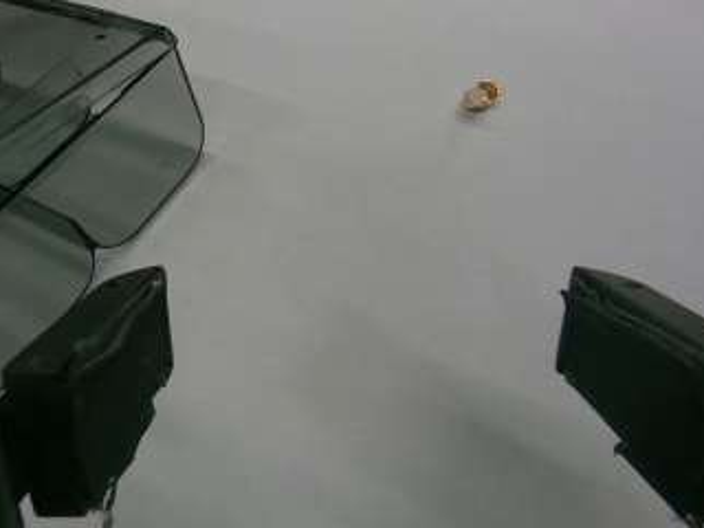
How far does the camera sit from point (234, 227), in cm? 16.4 cm
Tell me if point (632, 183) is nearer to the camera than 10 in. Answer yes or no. yes
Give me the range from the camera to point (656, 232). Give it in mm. 155 mm
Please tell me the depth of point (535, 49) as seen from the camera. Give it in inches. 8.1 in
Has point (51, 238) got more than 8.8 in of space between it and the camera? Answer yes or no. no
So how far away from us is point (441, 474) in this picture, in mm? 121 mm
